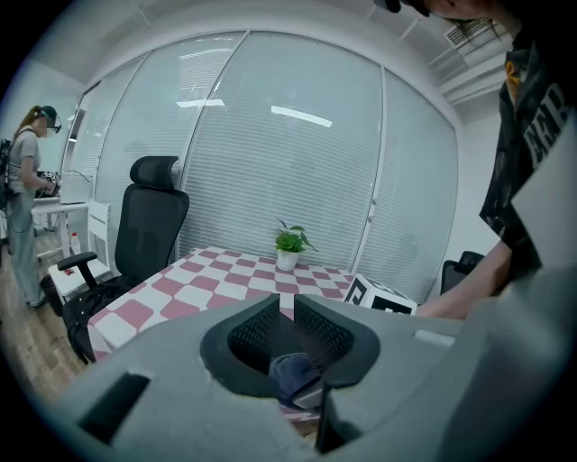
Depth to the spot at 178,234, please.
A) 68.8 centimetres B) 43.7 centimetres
A
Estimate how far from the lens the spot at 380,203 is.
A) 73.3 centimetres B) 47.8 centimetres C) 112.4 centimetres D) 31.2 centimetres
A
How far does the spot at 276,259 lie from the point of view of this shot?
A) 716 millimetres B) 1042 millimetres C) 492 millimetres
A
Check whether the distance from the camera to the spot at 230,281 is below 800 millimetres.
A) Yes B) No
A
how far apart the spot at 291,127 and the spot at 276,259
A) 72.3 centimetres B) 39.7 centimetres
A
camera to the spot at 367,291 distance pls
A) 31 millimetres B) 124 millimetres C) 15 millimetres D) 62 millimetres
B
